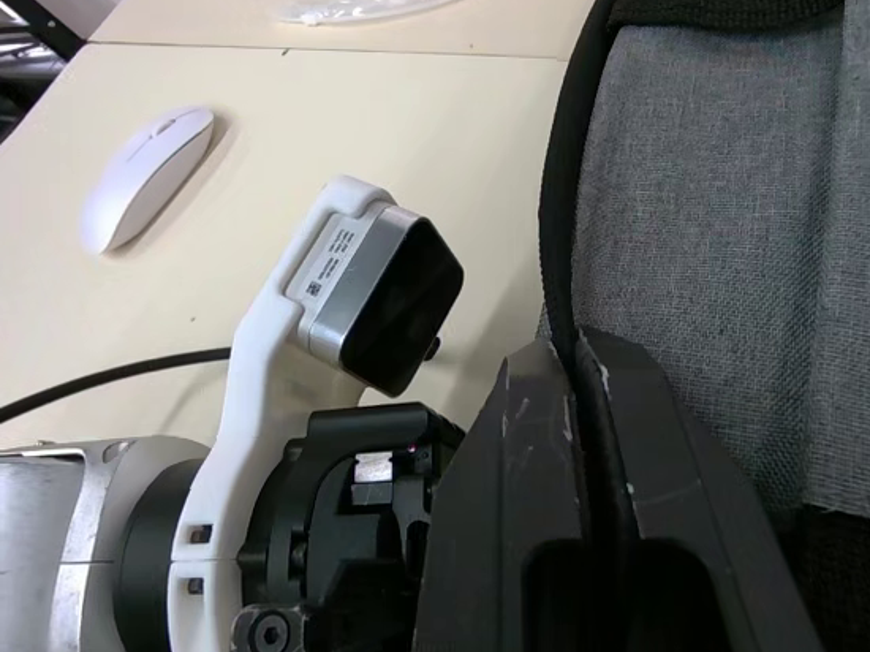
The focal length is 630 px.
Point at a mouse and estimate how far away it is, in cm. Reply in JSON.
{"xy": [146, 173], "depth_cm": 37.7}
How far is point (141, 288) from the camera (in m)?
0.350
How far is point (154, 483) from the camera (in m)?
0.141
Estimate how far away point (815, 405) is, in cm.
8.5
